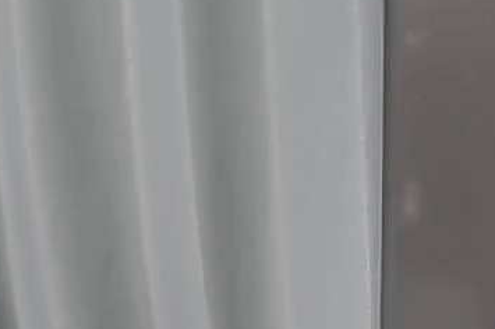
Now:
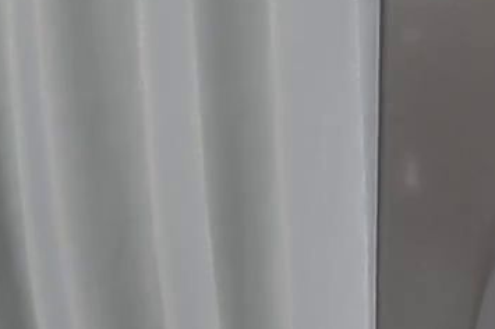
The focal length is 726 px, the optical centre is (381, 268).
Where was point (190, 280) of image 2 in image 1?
[181, 301]
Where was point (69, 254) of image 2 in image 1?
[51, 273]
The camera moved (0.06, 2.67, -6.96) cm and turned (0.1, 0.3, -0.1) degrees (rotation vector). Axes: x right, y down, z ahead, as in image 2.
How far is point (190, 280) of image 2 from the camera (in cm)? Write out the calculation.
Match in image 1: (181, 301)
Lens distortion: small
With the camera's turn undone = (181, 301) rotated by (-0.1, -0.3, 0.1) degrees = (177, 302)
Parallax in y = 302 - 280 = 22 px
Pixels from centre = 302 - 268 = 34 px
Depth = (focal length * move down - pixels from centre * move ahead) / parallax = (726 * 2.67 - 34 * (-6.96)) / 22 = (1938.42 - (-236.64)) / 22 = 2175.06 / 22 = 98.9 cm
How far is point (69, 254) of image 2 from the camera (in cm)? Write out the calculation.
Match in image 1: (51, 273)
Lens distortion: too large to triangulate
Depth by eye ~ 96.7 cm
